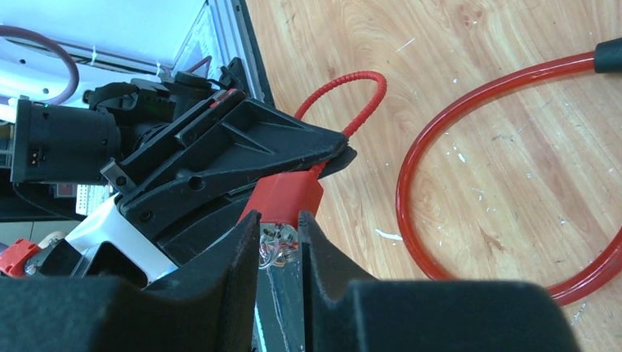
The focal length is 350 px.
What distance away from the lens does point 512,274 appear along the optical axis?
0.923ft

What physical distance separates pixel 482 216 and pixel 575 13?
0.163m

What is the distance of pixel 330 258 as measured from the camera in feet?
0.304

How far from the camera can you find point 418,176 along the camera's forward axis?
0.346 m

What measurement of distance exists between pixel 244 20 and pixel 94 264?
538 mm

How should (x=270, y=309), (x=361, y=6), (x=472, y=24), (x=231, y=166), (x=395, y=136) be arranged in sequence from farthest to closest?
(x=270, y=309) > (x=361, y=6) > (x=395, y=136) > (x=472, y=24) > (x=231, y=166)

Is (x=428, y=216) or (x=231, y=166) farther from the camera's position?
(x=428, y=216)

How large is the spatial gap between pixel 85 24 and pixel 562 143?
820mm

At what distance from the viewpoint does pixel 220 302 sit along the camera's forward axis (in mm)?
65

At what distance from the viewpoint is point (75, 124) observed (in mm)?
232

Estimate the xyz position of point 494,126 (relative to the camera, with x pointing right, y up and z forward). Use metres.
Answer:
(0.152, 0.041, 0.296)

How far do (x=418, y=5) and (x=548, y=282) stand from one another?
0.273m

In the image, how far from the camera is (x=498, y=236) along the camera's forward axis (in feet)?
0.951

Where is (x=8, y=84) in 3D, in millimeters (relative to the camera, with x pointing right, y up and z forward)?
(-277, 84, 306)

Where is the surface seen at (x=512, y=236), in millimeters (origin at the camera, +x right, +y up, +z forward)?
(158, -47, 282)

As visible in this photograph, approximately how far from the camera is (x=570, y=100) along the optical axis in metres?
0.258

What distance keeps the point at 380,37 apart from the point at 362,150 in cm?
12.5

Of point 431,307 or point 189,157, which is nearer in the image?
point 431,307

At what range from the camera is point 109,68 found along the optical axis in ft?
2.421

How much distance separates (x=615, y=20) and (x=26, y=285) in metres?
0.333

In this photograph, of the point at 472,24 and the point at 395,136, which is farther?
the point at 395,136

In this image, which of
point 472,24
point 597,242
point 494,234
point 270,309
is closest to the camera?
point 597,242

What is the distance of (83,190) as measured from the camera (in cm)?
56.9
